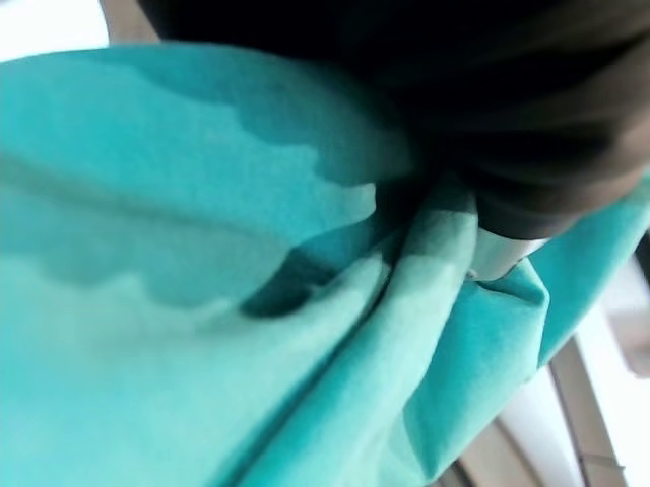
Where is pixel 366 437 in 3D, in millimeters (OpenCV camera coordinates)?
(9, 45, 82)

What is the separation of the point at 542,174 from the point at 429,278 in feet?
0.109

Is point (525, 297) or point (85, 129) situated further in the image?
point (525, 297)

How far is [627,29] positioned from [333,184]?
5.3cm

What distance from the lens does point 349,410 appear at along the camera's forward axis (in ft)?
0.256

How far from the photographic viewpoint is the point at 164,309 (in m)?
0.070

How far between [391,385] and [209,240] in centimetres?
5.8

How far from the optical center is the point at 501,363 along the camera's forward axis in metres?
0.099

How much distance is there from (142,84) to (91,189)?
0.028 meters

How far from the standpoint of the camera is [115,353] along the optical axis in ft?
0.211

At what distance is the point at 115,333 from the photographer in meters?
0.065

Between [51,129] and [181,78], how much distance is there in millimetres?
28

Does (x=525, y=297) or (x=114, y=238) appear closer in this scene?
(x=114, y=238)

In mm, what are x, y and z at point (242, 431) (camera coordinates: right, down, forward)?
(-20, 39, 73)

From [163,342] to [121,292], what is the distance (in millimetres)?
14

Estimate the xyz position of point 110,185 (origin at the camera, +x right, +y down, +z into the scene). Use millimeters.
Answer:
(-45, -16, 65)

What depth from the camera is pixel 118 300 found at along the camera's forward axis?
0.218 ft

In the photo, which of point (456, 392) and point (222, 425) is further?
point (456, 392)

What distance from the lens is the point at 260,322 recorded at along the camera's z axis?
0.252 ft

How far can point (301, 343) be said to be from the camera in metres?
0.078

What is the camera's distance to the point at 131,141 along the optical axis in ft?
0.235
